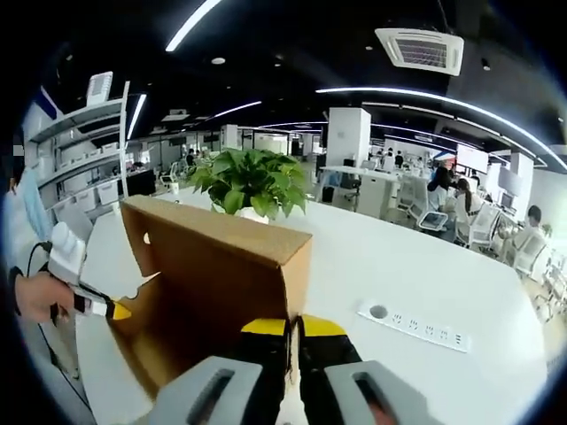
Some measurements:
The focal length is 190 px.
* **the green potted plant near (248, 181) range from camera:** 50 centimetres
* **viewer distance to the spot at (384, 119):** 504 centimetres
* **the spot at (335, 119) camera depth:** 492 centimetres
